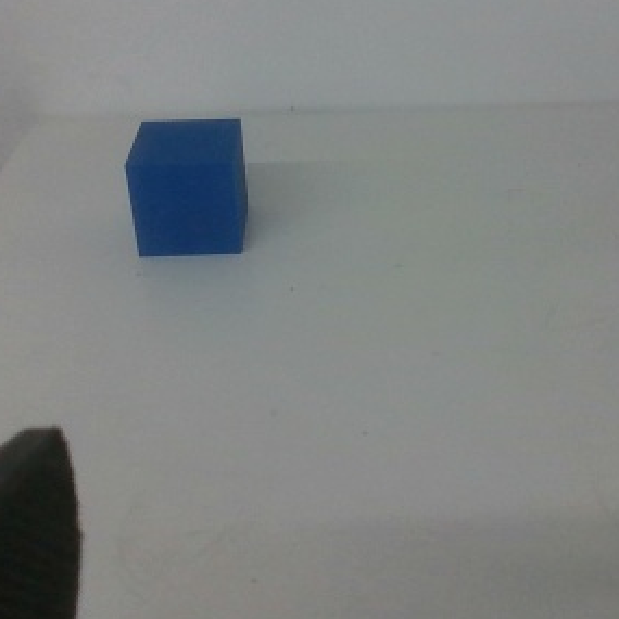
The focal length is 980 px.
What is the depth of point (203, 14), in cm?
62.6
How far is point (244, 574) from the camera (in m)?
0.318
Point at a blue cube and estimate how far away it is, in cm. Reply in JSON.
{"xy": [187, 187], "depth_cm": 47.2}
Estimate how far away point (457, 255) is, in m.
0.487
